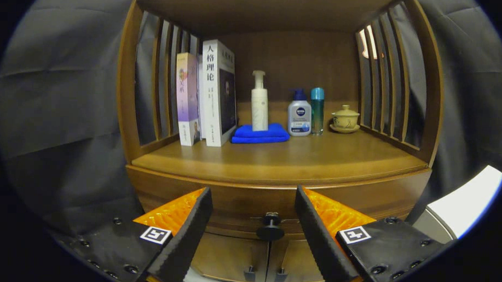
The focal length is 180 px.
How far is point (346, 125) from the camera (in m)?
0.43
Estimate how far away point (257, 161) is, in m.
0.29
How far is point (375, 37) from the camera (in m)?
0.35
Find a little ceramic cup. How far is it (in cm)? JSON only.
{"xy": [346, 116], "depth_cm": 42.7}
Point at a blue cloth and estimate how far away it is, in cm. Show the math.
Pixel: (276, 135)
Opposite edges: (234, 134), (286, 132)
Span in the image = sqrt((286 - 234)^2 + (134 - 132)^2) = 52 px
Actual span: about 11.9 cm
Depth = focal length * actual span / span in the image = 180 * 11.9 / 52 = 41.2 cm
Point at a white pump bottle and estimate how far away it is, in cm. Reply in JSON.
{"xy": [259, 92], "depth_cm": 44.8}
